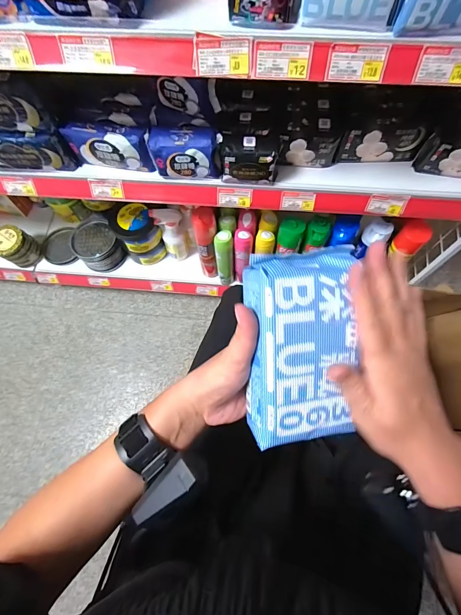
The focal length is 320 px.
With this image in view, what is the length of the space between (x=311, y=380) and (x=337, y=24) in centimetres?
43.1

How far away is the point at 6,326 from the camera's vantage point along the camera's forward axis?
3.562 ft

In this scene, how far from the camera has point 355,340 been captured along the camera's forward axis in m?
0.26

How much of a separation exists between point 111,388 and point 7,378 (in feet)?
1.15

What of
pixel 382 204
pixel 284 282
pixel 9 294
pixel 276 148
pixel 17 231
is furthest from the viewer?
pixel 9 294

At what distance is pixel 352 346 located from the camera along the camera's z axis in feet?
0.86

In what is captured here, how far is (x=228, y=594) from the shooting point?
0.539ft

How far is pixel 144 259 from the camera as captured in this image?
1.00m

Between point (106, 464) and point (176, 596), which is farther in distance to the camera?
point (106, 464)

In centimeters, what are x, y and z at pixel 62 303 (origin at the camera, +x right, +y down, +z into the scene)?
(-59.4, -1.6, 111.2)

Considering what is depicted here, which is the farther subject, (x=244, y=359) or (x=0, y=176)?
(x=0, y=176)

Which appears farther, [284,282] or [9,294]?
[9,294]

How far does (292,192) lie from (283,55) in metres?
0.26

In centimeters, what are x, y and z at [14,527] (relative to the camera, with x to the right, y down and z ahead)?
(-18.2, 18.5, 26.5)

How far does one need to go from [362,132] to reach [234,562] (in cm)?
67.4

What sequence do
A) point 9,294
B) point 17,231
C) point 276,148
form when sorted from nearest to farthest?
point 276,148 → point 17,231 → point 9,294

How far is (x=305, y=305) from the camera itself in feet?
0.81

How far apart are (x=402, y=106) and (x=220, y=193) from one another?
1.254 feet

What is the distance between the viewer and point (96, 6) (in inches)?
15.11

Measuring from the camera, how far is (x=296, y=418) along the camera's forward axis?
0.26 m

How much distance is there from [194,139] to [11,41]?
280 mm

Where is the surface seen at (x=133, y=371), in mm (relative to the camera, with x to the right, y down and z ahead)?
(-310, 204, 1003)

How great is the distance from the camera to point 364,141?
609mm
